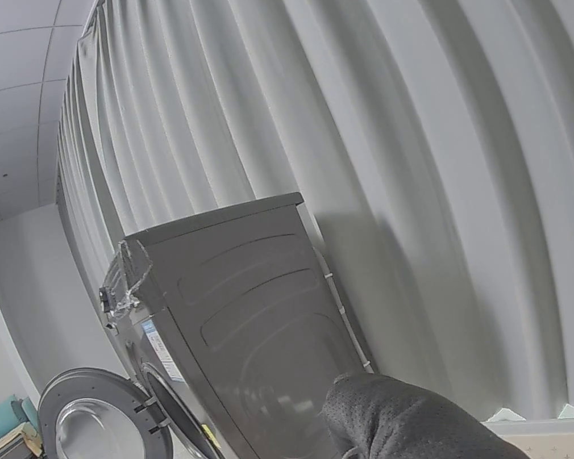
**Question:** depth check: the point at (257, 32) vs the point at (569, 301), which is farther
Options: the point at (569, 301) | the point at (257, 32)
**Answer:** the point at (257, 32)

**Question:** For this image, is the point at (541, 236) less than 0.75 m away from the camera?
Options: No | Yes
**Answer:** Yes

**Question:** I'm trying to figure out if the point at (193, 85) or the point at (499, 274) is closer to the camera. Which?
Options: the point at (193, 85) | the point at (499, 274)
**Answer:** the point at (499, 274)

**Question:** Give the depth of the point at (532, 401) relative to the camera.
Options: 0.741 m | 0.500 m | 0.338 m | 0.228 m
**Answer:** 0.500 m

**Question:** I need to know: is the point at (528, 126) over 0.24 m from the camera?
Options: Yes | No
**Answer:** Yes

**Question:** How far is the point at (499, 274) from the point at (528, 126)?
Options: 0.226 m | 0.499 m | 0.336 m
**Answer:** 0.336 m

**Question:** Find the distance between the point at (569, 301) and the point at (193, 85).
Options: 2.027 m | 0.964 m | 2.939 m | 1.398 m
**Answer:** 1.398 m

